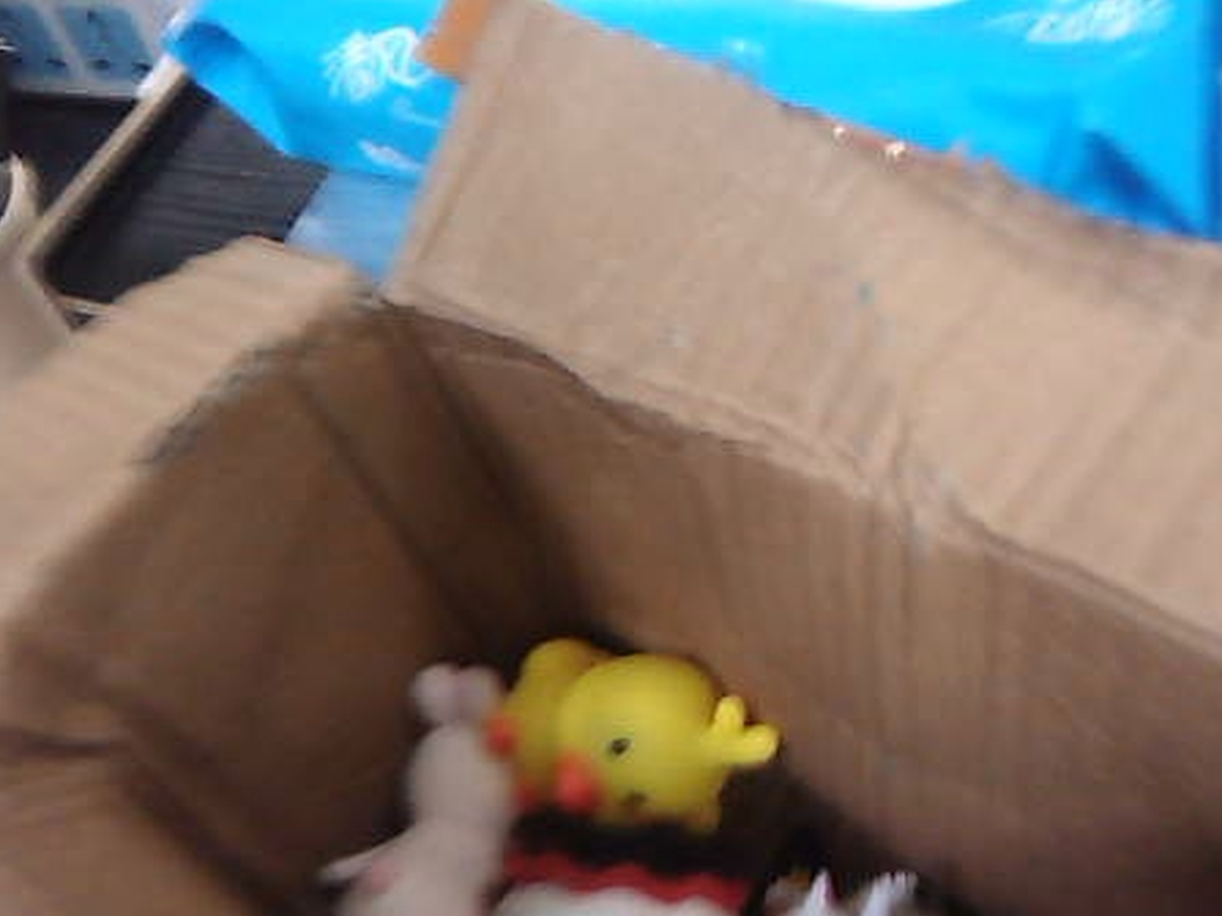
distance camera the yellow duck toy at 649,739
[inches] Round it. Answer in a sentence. From where the picture was taken, the yellow duck toy at 649,739 is about 10 in away.
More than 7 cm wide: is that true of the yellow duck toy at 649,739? No.
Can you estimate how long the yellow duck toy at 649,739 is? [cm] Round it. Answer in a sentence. End to end, the yellow duck toy at 649,739 spans about 5 cm.
